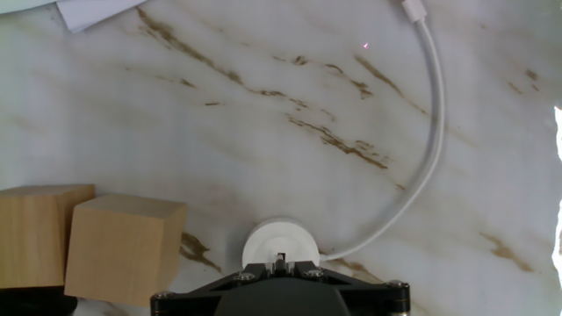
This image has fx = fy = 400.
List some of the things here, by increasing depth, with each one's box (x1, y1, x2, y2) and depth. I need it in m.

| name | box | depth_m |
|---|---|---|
| light wooden block | [0, 185, 95, 288] | 0.245 |
| light wooden block | [65, 194, 186, 306] | 0.247 |
| white round charging puck | [242, 218, 320, 268] | 0.287 |

